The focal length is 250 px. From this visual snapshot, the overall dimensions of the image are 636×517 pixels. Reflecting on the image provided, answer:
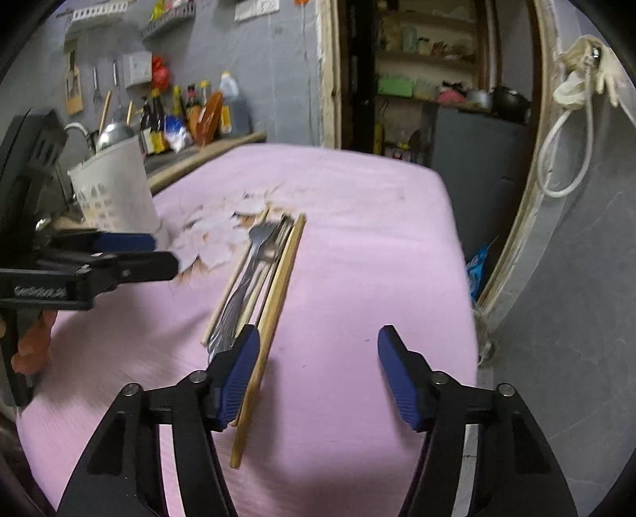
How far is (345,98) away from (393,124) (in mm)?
1178

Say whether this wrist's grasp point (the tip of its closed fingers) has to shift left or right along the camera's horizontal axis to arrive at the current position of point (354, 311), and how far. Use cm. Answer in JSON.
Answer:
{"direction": "right", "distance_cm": 2.5}

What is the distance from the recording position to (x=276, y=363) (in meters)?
0.135

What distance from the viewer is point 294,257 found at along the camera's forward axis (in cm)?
20.7

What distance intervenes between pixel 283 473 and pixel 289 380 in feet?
0.180

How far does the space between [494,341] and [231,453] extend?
3.553ft

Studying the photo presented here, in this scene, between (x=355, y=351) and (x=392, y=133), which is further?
(x=392, y=133)

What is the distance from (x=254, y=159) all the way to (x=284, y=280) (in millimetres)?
354

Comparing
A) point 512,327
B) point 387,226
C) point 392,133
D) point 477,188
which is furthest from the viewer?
point 392,133

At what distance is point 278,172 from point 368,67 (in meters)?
1.298

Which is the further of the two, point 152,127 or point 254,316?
point 152,127

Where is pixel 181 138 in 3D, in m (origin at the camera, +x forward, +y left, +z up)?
(0.678, 0.470, 0.446)

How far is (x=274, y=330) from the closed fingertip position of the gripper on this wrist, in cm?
3.7

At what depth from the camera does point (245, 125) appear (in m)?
0.706

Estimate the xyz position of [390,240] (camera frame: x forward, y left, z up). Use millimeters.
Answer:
(215, -68, 23)

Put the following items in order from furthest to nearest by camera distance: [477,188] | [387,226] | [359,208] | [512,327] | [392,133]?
[392,133], [477,188], [512,327], [359,208], [387,226]

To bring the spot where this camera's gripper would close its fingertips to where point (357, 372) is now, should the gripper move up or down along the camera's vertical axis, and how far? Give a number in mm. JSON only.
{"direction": "down", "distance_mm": 24}

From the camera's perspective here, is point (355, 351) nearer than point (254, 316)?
Yes

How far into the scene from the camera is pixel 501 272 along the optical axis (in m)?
0.742

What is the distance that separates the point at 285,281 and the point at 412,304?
0.310ft

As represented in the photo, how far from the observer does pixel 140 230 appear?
0.208 m

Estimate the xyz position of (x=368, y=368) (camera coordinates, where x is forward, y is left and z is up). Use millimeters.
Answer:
(129, -30, -59)

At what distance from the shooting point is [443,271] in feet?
0.593

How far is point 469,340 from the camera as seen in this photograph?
139 millimetres

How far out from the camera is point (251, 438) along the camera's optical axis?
10.0 cm

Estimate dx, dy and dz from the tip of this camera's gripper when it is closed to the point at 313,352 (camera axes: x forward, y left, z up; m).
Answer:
(0.010, 0.002, -0.015)

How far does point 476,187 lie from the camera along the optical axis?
898 mm
